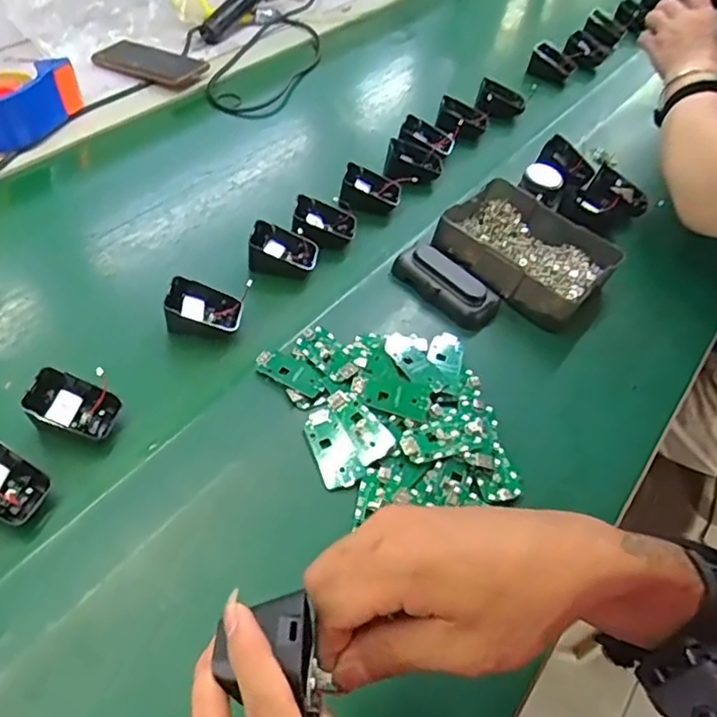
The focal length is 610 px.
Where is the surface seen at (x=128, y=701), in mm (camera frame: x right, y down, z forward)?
(-143, 212, 367)

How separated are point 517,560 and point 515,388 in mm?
322

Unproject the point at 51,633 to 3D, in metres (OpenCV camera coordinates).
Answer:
(-0.192, 0.172, 0.363)

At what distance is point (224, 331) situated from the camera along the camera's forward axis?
0.53 m

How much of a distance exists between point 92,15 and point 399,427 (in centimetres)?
81.4

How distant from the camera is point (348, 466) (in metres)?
0.48

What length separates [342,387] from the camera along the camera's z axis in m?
0.51

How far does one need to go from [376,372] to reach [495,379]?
4.73 inches

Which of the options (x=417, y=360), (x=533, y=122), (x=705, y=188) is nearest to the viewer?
(x=417, y=360)

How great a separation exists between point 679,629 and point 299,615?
7.57 inches

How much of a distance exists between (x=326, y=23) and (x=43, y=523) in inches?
38.37

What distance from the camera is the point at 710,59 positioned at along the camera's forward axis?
749 millimetres

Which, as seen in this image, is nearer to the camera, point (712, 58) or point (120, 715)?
point (120, 715)

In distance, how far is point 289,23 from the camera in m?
1.02

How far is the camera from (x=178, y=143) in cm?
78.2

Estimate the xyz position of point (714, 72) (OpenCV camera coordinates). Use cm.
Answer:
(40.5, -33.2, 75.1)

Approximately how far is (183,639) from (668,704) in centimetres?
27.2

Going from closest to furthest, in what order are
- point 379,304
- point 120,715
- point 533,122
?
point 120,715, point 379,304, point 533,122

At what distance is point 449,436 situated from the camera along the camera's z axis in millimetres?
501

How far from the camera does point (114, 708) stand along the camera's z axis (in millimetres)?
362

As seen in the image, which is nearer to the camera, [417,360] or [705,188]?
[417,360]

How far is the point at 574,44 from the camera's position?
3.339 feet

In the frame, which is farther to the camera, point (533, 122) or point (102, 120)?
point (533, 122)
